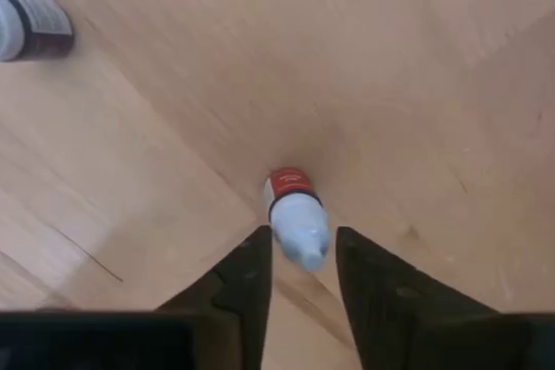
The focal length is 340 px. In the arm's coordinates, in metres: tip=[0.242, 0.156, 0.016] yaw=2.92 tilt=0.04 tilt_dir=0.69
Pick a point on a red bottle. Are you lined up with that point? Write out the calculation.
Red bottle: pixel (295, 214)
Where the gripper would land: (312, 242)
Offset right in the picture ~ -0.007 m
Offset up in the picture ~ 0.011 m
Picture right, in the arm's axes = (cos(yaw), sin(yaw)) = (cos(2.92), sin(2.92)) = (-0.976, 0.220)
Picture up, in the arm's axes = (-sin(yaw), cos(yaw)) = (-0.220, -0.976)
Move = offset right * picture right + offset up * picture up = -0.007 * (-0.976, 0.220) + 0.011 * (-0.220, -0.976) = (0.004, -0.012) m
Target = tip + move = (0.242, 0.156) + (0.004, -0.012) = (0.246, 0.144) m
Length of the move = sqrt(0.004**2 + (-0.012)**2) = 0.013 m
Lined up (within 0.02 m)? 0.013 < 0.02, so yes
